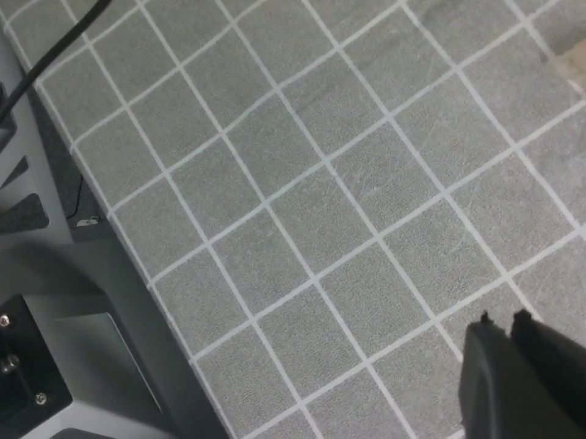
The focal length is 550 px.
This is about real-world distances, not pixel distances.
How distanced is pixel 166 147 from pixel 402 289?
153 millimetres

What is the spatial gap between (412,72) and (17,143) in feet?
1.14

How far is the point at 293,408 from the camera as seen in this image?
0.906 ft

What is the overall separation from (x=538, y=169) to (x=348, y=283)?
0.345ft

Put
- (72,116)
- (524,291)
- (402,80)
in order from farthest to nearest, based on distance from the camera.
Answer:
(72,116)
(402,80)
(524,291)

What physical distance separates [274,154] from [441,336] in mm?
126

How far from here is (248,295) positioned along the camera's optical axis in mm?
291

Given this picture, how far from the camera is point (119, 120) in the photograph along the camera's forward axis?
32.6cm

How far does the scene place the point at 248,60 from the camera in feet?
1.02

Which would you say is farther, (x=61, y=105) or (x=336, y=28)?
(x=61, y=105)

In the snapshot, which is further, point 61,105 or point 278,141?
point 61,105

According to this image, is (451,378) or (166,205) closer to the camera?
(451,378)

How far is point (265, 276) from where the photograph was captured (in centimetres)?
29.1

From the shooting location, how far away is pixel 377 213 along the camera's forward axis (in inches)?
11.06

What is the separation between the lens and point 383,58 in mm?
292

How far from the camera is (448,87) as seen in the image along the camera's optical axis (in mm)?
281

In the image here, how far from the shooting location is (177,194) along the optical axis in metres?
0.31

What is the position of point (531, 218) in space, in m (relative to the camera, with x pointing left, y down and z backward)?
(-0.112, 0.000, -0.262)

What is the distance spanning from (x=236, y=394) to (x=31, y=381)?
0.411 ft

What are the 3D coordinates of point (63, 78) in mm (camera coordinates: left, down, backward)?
(140, -86, -340)

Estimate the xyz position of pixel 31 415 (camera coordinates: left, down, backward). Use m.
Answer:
(0.147, 0.111, -0.310)

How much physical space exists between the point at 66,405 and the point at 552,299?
0.866 ft

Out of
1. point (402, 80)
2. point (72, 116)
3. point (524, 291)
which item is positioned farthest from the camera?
point (72, 116)
